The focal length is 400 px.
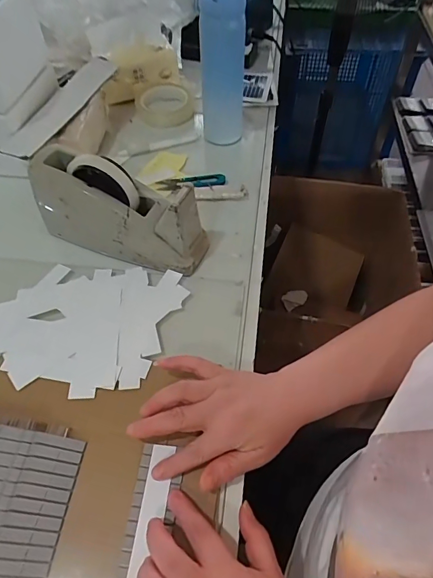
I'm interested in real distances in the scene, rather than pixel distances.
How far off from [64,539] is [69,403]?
0.12 meters

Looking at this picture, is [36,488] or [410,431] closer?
[410,431]

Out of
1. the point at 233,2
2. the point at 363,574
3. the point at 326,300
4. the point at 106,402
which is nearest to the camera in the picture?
the point at 363,574

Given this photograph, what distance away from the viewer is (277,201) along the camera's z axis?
103.7cm

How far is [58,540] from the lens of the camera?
325mm

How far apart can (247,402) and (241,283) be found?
0.574 ft

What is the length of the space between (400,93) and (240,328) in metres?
1.44

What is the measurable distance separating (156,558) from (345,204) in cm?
92.2

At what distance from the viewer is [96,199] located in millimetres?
471

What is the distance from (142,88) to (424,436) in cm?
72.4

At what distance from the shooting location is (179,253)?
48.5 centimetres

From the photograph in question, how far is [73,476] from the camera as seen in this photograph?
0.35m

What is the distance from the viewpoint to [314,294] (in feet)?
3.78

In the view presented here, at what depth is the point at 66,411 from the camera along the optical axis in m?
0.39

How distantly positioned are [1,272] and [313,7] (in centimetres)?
147.1

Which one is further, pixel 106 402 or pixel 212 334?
pixel 212 334

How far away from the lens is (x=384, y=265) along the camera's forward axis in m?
1.12

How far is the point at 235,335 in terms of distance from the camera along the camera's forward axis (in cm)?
45.2

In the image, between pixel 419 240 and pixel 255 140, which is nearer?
pixel 255 140

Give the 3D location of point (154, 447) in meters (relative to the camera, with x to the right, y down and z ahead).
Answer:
(-0.057, 0.146, 0.365)

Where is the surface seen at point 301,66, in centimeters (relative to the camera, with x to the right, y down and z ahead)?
(31.4, -82.4, 148.9)

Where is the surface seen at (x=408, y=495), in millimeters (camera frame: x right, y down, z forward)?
(122, 131, 249)

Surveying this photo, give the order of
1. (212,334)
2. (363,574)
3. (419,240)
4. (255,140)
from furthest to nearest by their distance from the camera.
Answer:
1. (419,240)
2. (255,140)
3. (212,334)
4. (363,574)
